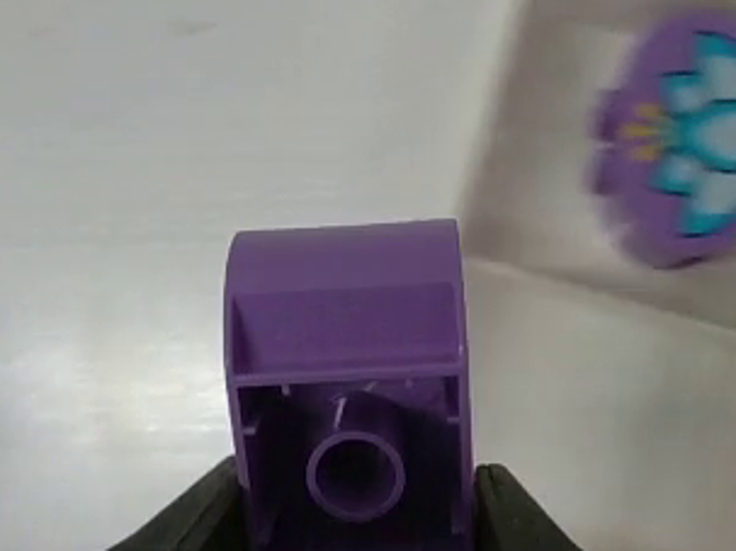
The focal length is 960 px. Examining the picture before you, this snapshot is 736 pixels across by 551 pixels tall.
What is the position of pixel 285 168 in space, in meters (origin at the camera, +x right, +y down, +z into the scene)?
(-0.025, -0.032, 0.300)

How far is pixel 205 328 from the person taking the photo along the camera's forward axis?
298 mm

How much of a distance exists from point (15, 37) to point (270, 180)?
3.82 inches

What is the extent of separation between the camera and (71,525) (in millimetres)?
298

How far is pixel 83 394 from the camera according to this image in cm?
30.2

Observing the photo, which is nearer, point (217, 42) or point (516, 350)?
point (516, 350)

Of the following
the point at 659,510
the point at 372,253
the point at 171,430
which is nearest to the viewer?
the point at 372,253

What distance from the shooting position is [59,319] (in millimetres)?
305

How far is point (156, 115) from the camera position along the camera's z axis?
30.8 centimetres

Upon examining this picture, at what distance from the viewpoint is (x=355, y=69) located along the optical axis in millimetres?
300

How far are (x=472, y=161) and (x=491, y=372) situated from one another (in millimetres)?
63

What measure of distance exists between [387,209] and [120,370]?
0.320ft

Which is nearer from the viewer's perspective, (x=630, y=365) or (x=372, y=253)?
(x=372, y=253)

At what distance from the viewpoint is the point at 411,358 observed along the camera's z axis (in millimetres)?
121

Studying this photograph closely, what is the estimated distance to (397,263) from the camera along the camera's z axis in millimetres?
127

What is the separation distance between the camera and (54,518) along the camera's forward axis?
0.299 metres

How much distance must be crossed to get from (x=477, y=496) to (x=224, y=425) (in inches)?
7.03

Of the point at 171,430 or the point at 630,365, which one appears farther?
the point at 171,430

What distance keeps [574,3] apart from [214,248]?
0.422 feet

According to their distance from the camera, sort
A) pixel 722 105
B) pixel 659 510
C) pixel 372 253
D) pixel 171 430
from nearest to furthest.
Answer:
pixel 372 253 < pixel 722 105 < pixel 659 510 < pixel 171 430

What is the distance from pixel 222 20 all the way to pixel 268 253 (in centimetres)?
19.4

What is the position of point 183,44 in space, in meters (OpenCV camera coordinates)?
(-0.058, -0.072, 0.309)

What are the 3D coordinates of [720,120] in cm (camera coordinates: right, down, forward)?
(9.0, -3.9, 24.4)
